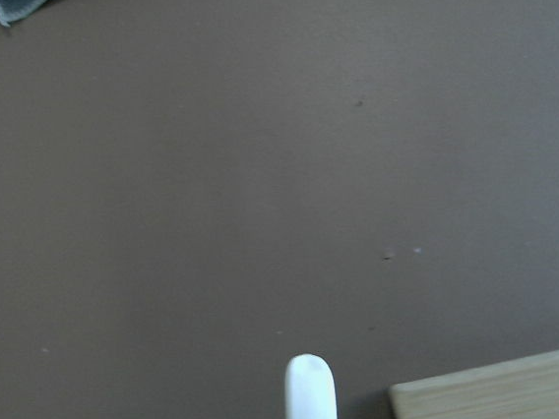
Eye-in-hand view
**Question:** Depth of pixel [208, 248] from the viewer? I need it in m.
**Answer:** 0.27 m

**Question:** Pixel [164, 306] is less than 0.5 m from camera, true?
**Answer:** yep

